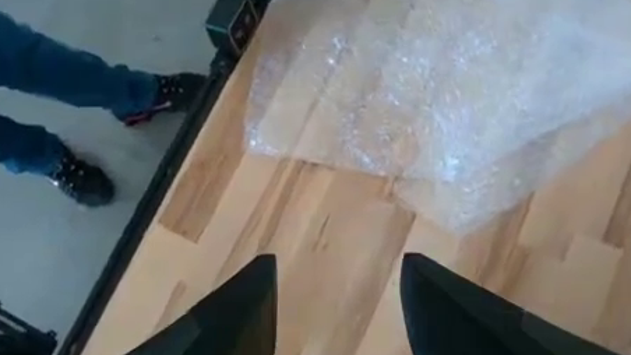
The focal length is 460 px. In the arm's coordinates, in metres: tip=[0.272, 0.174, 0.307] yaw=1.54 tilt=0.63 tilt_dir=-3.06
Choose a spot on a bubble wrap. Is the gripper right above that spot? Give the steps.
Bubble wrap: pixel (459, 63)
Where the gripper would land: (337, 309)
Gap right in the picture ≈ 0.125 m
Gap up in the picture ≈ 0.236 m
Picture right, in the arm's axes = (cos(yaw), sin(yaw)) = (cos(1.54), sin(1.54)) = (0.031, 1.000)
Picture up, in the arm's axes = (-sin(yaw), cos(yaw)) = (-1.000, 0.031)
Move = gap right · picture right + gap up · picture up = 0.125 · (0.031, 1.000) + 0.236 · (-1.000, 0.031) = (-0.232, 0.132) m
Target = tip + move = (0.272, 0.174) + (-0.232, 0.132) = (0.040, 0.306) m
Length of the move = √((-0.232)² + 0.132²) = 0.267 m
Lined up (within 0.02 m)? 0.267 ≥ 0.02, so no
